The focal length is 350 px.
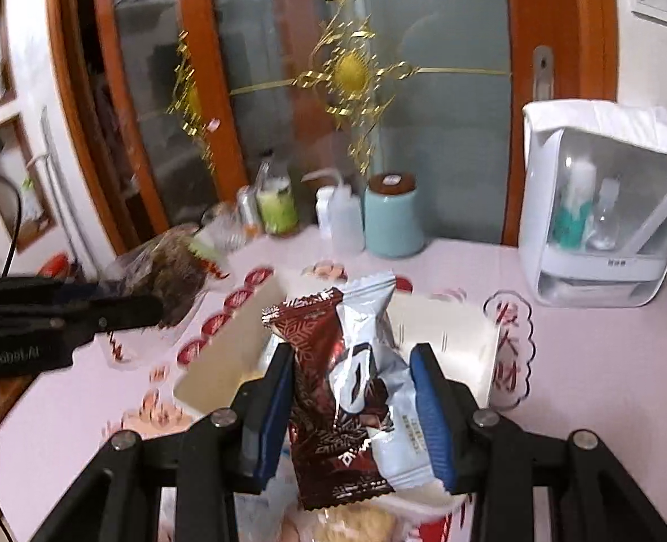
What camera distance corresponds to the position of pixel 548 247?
0.395 meters

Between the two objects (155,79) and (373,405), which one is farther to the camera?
(155,79)

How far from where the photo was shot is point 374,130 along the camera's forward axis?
2.038 feet

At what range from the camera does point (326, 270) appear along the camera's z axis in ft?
2.044

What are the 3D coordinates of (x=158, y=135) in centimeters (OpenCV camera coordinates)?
(-53.8, -40.5, 89.4)

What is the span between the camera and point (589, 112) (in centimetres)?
31.0

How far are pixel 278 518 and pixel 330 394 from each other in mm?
255

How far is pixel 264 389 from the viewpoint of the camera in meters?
0.094

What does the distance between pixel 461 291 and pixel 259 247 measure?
42.7 centimetres

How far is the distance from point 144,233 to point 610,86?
1.604 meters

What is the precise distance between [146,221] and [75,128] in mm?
526

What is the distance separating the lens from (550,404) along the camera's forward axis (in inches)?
13.02

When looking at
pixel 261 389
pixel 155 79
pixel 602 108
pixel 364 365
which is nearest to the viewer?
pixel 261 389

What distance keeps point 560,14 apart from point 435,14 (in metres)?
0.213

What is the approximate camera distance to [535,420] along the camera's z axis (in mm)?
320

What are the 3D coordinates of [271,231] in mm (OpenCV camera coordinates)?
(-134, -84, 727)

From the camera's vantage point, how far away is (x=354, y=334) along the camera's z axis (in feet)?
0.397

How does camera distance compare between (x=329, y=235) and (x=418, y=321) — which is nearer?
(x=418, y=321)

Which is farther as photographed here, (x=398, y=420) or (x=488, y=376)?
(x=488, y=376)

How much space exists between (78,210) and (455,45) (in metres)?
1.613

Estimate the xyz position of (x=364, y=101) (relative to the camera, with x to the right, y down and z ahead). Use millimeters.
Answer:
(54, -315, 588)

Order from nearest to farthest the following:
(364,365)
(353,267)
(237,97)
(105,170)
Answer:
(364,365), (353,267), (237,97), (105,170)

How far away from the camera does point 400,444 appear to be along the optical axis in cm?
10.1
